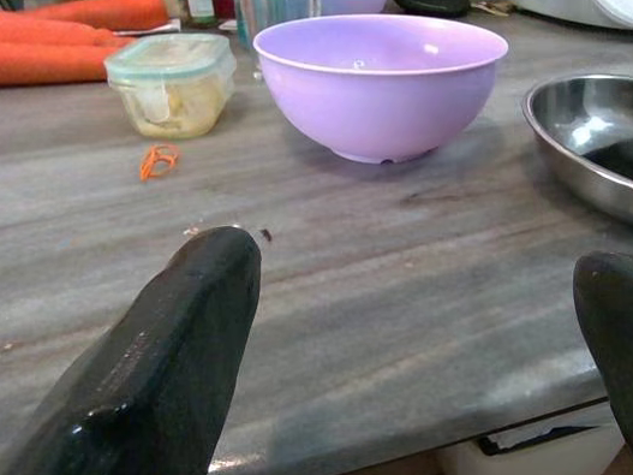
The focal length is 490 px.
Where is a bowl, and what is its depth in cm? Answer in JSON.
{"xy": [380, 81], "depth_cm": 21.5}
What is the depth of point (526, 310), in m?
0.18
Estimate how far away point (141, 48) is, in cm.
31.2
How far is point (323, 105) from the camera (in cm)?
23.4
